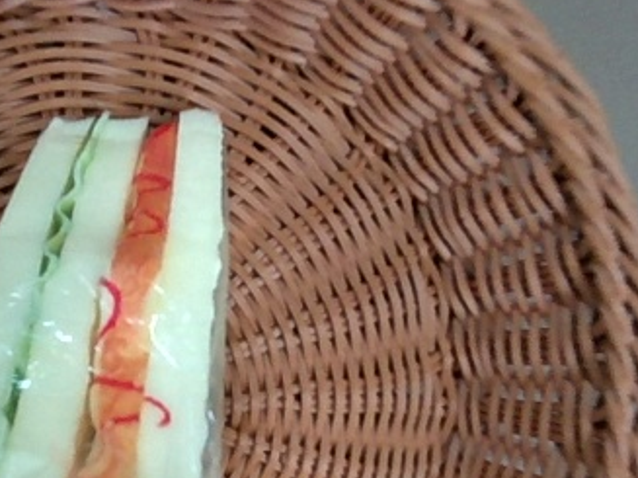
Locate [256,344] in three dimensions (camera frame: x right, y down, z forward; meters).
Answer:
(-0.018, 0.031, 0.218)

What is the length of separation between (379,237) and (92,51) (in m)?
0.097

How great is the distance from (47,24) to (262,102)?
63mm

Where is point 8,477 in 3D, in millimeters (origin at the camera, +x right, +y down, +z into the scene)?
(-54, 42, 123)

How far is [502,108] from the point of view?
19.5 cm

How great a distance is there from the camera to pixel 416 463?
0.769 feet

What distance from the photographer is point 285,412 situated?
22.2cm

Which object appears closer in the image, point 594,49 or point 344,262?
point 344,262

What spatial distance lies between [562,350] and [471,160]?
5.6 centimetres

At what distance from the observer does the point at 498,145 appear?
0.203 metres

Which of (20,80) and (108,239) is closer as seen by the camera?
(108,239)

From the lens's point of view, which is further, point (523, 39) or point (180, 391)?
point (523, 39)

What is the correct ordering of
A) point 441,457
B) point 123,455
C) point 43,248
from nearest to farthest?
point 123,455 → point 43,248 → point 441,457

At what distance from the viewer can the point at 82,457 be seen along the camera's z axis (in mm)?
129

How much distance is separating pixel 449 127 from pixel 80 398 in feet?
0.398

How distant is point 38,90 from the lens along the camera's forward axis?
203mm

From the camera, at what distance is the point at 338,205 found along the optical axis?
222mm

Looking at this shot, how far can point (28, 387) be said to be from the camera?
136mm

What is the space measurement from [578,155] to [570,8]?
0.267 feet

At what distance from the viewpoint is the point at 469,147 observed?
0.684ft

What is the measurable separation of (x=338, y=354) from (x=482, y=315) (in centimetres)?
4.3

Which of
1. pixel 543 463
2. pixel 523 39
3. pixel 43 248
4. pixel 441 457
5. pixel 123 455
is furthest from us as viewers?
pixel 441 457

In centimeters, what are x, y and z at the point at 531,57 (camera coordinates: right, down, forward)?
(4.9, -4.2, 18.9)
